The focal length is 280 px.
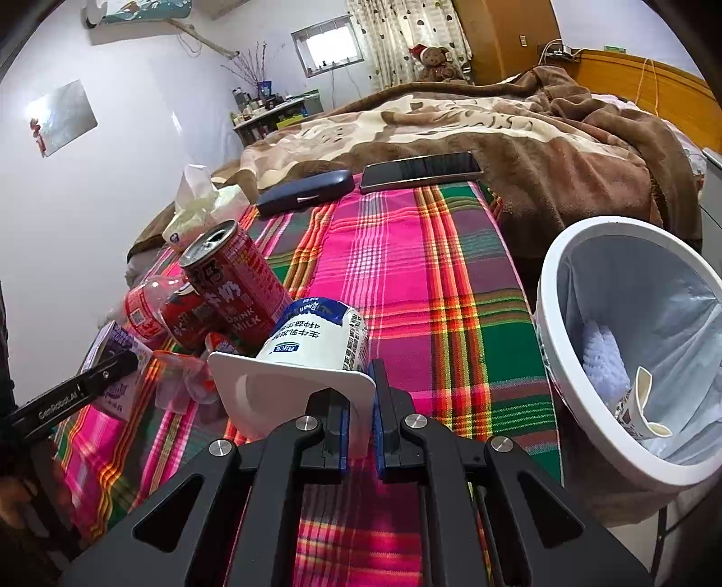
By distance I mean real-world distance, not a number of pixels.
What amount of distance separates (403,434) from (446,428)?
13 mm

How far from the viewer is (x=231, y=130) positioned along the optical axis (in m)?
1.95

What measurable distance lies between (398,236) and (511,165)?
38.9cm

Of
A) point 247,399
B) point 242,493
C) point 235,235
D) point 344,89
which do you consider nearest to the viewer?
point 242,493

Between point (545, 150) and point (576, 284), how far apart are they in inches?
16.65

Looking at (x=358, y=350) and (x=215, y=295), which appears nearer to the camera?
(x=358, y=350)

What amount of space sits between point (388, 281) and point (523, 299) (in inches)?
3.92

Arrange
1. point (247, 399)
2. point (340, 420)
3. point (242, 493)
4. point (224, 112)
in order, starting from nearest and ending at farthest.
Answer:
point (242, 493)
point (340, 420)
point (247, 399)
point (224, 112)

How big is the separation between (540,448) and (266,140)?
1.53 metres

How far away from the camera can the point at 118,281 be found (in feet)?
3.52

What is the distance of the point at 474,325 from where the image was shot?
15.8 centimetres

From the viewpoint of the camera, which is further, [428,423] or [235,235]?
[235,235]

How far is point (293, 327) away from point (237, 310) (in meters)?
0.07

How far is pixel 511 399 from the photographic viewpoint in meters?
0.12

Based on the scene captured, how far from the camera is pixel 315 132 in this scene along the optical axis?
1111 mm

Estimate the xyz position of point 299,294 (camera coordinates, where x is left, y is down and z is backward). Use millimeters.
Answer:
(45, -5, -229)

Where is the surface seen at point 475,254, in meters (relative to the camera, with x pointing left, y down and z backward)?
(-0.095, -0.035, -0.201)

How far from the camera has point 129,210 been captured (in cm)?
112.2

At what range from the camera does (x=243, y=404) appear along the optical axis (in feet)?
0.34

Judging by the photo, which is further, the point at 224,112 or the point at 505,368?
the point at 224,112

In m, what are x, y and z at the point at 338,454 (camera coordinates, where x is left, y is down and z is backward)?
(0.004, 0.042, -0.068)

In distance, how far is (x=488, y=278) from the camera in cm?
18.0

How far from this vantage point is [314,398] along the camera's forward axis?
0.300 ft
